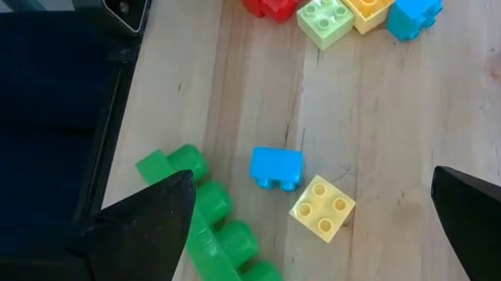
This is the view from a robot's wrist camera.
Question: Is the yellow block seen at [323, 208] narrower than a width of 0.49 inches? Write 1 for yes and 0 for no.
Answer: 0

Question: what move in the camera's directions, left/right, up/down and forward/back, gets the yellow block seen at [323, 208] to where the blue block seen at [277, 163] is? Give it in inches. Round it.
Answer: 1 inch left, 1 inch up, 0 inches back

